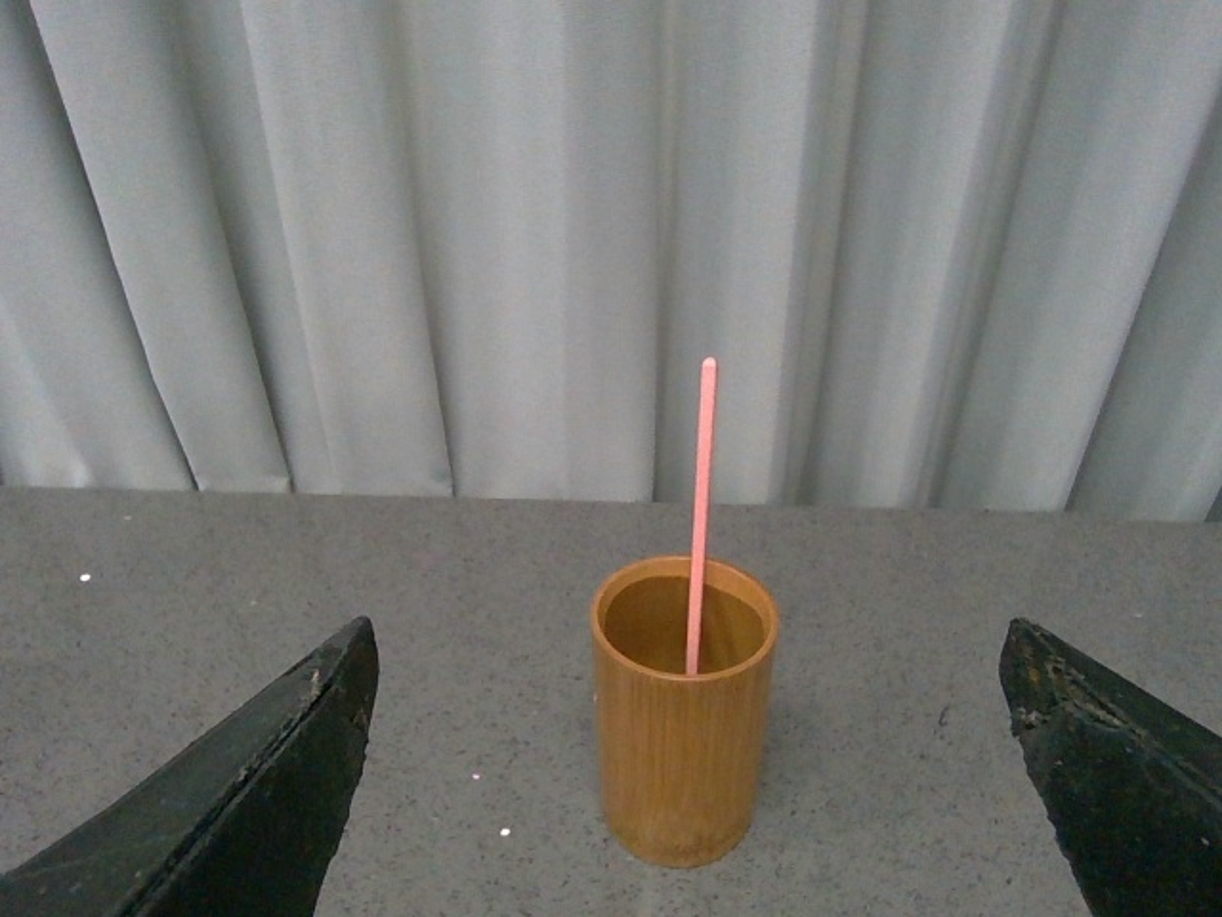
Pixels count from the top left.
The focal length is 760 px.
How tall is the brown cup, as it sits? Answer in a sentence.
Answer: In this pose, the height of the brown cup is 12.7 centimetres.
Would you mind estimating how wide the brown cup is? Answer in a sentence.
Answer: For the brown cup, the width is 7.4 centimetres.
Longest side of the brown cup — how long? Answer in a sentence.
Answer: Tip to tip, the brown cup measures about 14.8 centimetres.
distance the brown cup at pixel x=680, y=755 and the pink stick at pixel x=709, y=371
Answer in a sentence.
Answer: The brown cup at pixel x=680, y=755 and the pink stick at pixel x=709, y=371 sit about 17.3 centimetres from each other.
